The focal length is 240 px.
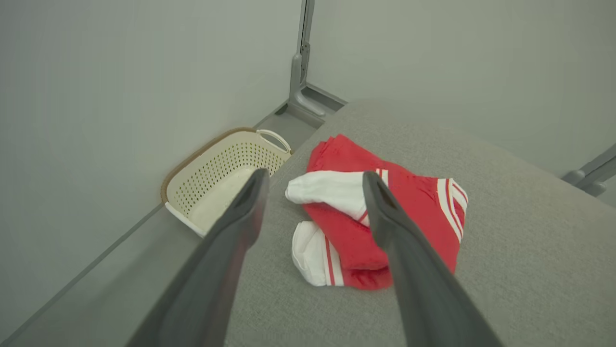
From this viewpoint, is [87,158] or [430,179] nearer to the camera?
[430,179]

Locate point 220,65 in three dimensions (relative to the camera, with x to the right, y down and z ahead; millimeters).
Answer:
(-195, -226, 526)

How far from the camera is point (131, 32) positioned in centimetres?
33.5

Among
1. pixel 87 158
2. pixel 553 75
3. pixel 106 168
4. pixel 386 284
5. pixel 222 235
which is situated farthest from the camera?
pixel 553 75

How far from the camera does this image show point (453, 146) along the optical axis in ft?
1.341

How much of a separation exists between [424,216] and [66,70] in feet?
1.558

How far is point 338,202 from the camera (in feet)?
0.825

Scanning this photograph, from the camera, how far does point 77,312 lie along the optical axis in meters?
0.441

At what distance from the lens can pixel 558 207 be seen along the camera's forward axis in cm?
34.9

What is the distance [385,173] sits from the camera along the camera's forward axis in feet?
1.006

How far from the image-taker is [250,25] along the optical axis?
547mm

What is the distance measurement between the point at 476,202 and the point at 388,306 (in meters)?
0.205

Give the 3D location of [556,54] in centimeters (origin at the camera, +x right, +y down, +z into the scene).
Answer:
(61.1, -27.5, 54.1)

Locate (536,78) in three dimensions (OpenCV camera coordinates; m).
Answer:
(0.603, -0.230, 0.593)

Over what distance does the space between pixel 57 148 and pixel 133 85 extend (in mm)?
141

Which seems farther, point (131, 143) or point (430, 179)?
point (131, 143)

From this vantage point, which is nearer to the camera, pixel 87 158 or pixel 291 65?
pixel 87 158

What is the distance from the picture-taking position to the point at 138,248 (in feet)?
1.787

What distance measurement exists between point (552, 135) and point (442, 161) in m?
0.561

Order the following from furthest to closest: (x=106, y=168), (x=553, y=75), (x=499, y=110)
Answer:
(x=499, y=110) > (x=553, y=75) > (x=106, y=168)

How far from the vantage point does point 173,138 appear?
50.2 cm

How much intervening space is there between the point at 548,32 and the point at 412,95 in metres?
0.356

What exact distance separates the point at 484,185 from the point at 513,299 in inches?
6.45
